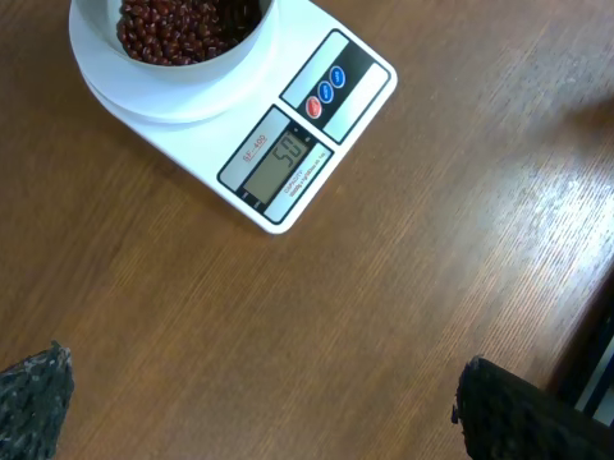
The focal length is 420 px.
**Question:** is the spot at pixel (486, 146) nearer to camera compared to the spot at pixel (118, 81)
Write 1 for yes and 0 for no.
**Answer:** 0

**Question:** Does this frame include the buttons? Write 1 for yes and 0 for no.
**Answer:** 1

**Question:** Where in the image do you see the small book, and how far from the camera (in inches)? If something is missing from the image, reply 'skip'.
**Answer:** skip

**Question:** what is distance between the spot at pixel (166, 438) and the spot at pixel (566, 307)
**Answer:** 12.0 in.

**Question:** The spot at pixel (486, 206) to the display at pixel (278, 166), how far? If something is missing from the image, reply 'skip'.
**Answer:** 6.3 in.

